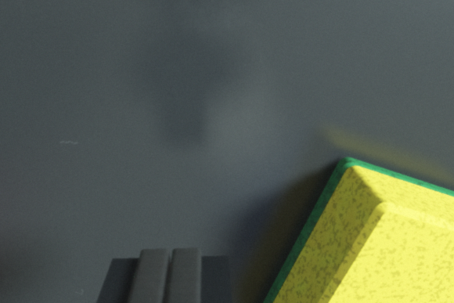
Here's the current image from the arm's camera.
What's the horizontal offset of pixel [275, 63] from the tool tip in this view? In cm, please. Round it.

3 cm right

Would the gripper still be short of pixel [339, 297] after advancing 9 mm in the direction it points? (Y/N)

Y

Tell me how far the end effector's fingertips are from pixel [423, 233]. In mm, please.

79 mm

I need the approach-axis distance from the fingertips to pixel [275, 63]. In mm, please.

50 mm

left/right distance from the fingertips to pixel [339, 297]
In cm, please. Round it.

5 cm right

